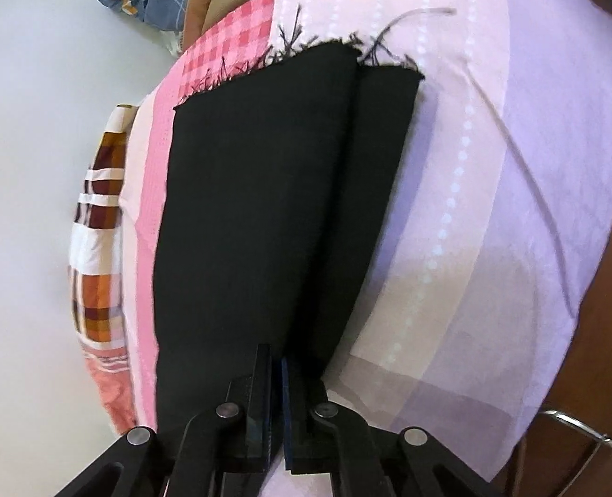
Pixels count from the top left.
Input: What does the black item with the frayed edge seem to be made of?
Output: It seems to be made of woven fabric.
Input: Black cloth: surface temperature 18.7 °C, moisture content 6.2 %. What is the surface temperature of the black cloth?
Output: The surface temperature of the black cloth is 18.7 °C.
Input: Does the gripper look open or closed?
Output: The gripper looks closed or nearly closed, with its two fingers close together.
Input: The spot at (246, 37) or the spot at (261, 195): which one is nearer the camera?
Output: spot at (261, 195)
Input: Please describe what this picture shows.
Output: A piece of black cloth with a frayed edge lies folded on a pink, white and purple striped sheet, with a black gripper at the bottom of the view and a plaid cloth off to the left.
